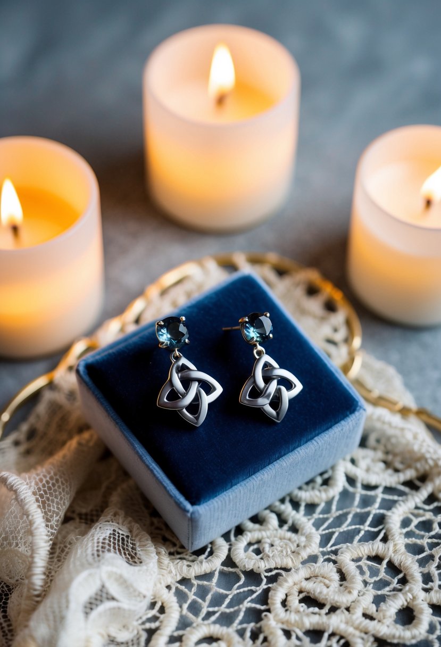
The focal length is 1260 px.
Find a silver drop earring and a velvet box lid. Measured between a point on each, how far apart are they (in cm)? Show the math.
Silver drop earring: pixel (265, 371), depth ≈ 35.6 cm
Velvet box lid: pixel (230, 428), depth ≈ 35.2 cm
Difference across the image ≈ 1.9 cm
Depth difference = 35.6 - 35.2 = 0.4 cm
Total distance = √(difference across the image² + depth difference²) = √(1.9² + 0.4²) = 1.9 cm
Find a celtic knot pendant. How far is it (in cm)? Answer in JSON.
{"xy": [188, 392], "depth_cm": 34.9}
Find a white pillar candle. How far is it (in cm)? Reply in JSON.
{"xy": [223, 133], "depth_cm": 40.8}
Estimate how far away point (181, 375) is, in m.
0.351
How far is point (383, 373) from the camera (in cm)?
40.4
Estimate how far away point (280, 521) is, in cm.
36.9
